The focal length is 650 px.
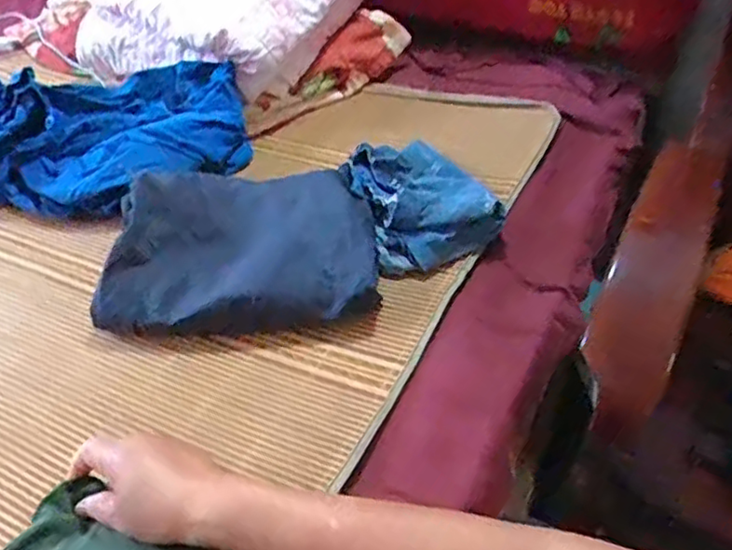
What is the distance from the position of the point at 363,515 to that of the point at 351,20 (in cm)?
93.1

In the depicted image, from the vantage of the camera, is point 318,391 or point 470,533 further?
point 318,391

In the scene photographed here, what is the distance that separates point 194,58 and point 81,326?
505mm

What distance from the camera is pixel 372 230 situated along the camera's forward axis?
73.2 cm

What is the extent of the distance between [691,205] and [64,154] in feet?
2.728

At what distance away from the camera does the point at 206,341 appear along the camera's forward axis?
0.655 m

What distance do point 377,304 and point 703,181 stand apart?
17.11 inches

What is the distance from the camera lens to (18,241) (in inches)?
31.96

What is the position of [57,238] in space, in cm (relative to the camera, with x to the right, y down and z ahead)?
(-38.7, -4.6, 81.3)

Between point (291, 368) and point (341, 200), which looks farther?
point (341, 200)

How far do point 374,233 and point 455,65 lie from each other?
21.02 inches

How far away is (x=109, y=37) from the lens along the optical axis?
1.051 metres

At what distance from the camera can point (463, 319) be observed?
0.667 metres

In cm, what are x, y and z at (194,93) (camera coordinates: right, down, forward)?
(-25.2, -26.6, 95.1)

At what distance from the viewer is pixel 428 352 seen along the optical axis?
0.646m

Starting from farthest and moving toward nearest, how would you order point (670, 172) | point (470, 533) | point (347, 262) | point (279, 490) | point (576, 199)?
point (576, 199) → point (670, 172) → point (347, 262) → point (279, 490) → point (470, 533)

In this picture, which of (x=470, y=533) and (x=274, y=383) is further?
(x=274, y=383)

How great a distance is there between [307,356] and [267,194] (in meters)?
0.228

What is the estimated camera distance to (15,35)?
123.9cm

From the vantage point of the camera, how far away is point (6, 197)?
85.7cm

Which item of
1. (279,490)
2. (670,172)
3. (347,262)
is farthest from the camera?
(670,172)

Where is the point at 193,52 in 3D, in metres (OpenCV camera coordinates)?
(-0.266, -0.342, 0.997)

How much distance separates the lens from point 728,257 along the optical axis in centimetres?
82.7
